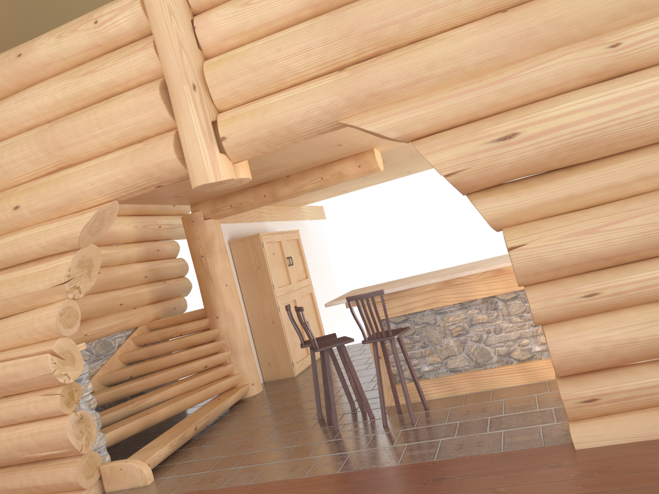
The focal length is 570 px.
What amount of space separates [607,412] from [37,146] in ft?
17.6

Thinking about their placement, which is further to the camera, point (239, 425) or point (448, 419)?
point (239, 425)

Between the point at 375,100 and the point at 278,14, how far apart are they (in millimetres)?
1119

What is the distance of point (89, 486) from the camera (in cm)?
558

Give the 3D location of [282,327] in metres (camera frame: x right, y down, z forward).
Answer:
(-0.77, 1.31, 9.28)

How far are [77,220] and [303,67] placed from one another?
101 inches

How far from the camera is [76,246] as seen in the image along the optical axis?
5456mm

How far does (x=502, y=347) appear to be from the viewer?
5.92 m

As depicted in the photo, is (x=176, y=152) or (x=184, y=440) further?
(x=184, y=440)

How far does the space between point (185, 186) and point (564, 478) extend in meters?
5.25

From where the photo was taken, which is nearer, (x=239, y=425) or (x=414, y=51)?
(x=414, y=51)

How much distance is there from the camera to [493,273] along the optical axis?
19.0 ft

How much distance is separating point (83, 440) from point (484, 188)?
4.45m

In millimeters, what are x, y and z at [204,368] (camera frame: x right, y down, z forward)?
(-1825, 1778, 8363)

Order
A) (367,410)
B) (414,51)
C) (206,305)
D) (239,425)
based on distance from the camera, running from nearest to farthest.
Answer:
(414,51)
(367,410)
(239,425)
(206,305)

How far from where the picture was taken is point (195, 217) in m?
8.64

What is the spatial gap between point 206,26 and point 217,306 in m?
4.73

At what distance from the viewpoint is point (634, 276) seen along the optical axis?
393cm

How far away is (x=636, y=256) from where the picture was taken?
156 inches

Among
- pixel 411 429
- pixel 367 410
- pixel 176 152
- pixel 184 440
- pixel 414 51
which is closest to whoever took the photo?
pixel 414 51

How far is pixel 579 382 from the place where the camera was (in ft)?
13.5

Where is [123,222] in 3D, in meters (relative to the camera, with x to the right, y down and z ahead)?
(-3.20, -0.39, 8.89)

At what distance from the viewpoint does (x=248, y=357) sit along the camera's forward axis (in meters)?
8.75
